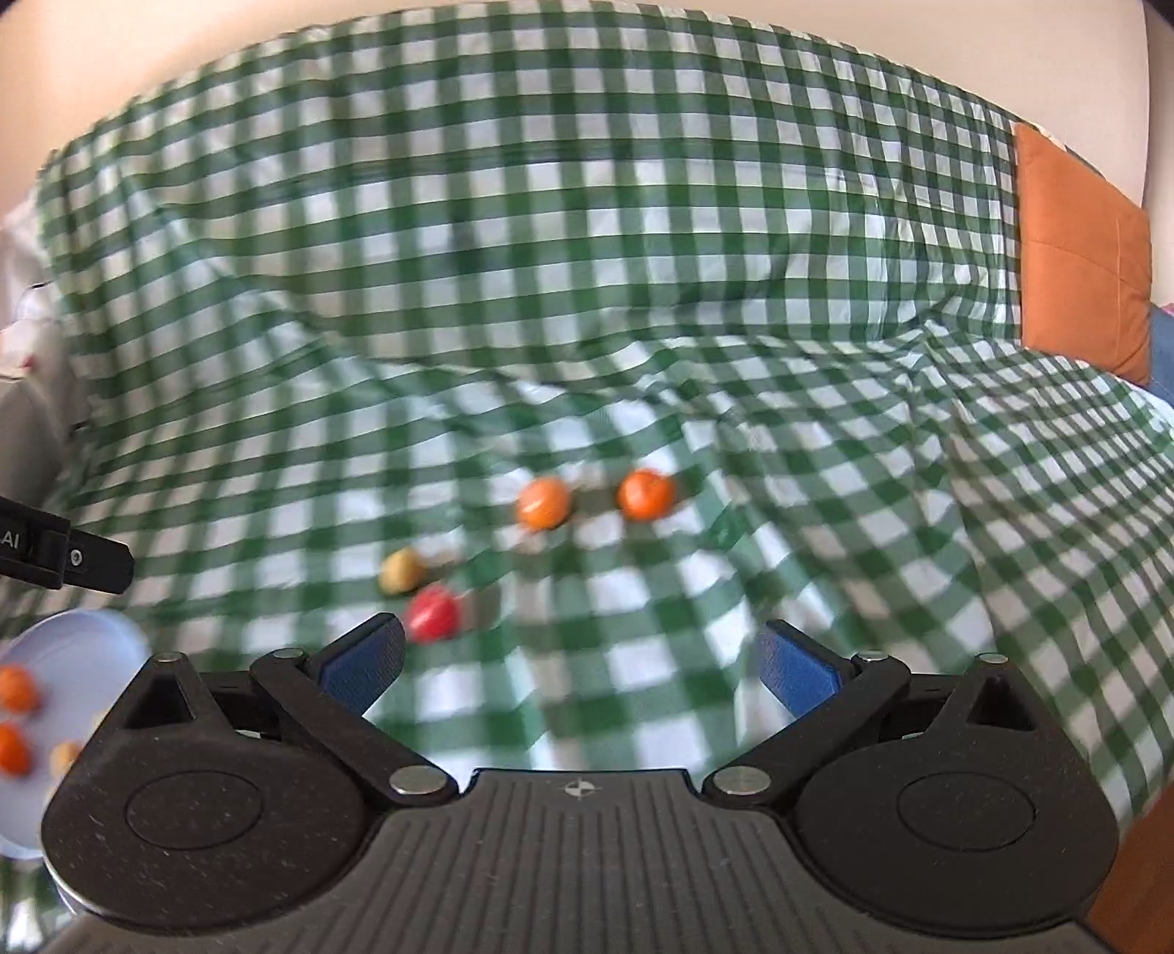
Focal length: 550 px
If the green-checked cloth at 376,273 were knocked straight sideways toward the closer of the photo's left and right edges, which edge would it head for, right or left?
Left
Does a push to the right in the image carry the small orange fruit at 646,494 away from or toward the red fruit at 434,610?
Away from
